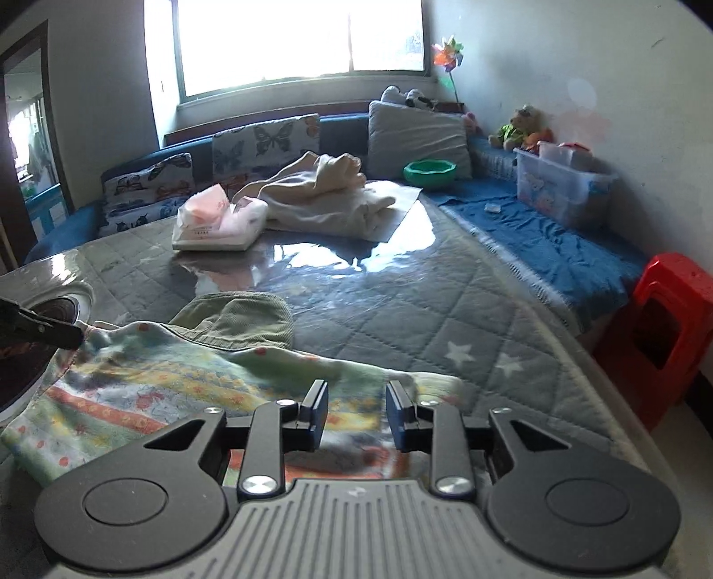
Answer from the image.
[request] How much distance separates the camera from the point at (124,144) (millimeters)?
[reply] 1511
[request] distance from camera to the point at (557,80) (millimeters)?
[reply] 1118
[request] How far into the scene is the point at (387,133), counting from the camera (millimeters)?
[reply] 1668
